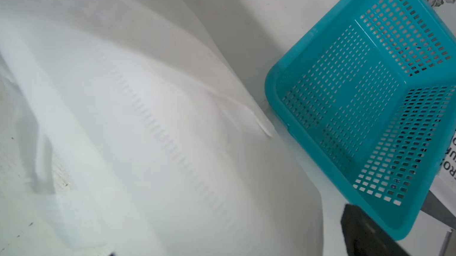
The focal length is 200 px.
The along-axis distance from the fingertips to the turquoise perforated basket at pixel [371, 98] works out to 0.314 m.
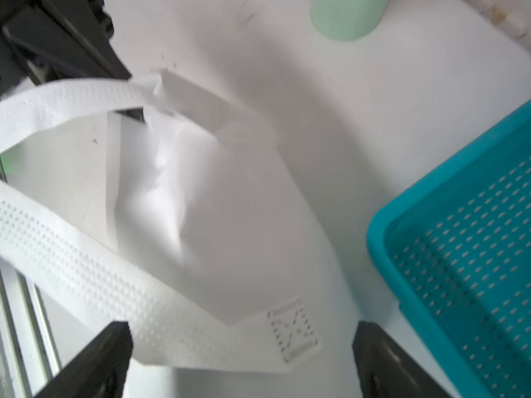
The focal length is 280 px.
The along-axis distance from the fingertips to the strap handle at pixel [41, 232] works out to 0.027 m.
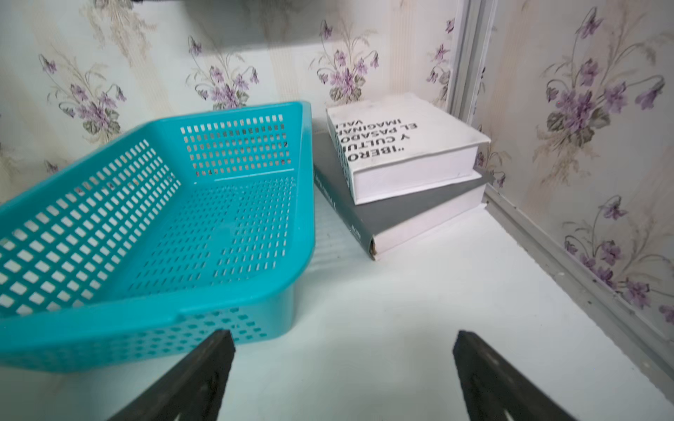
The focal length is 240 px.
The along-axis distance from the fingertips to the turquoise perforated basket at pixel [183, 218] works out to 0.230 m.
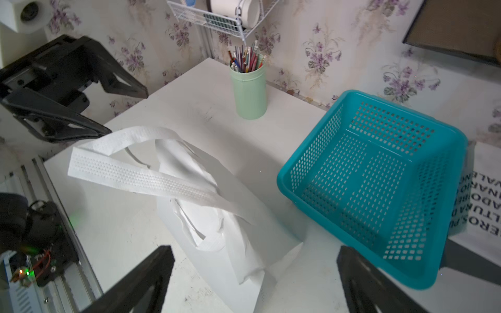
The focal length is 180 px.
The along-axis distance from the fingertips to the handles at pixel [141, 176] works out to 0.071 m.
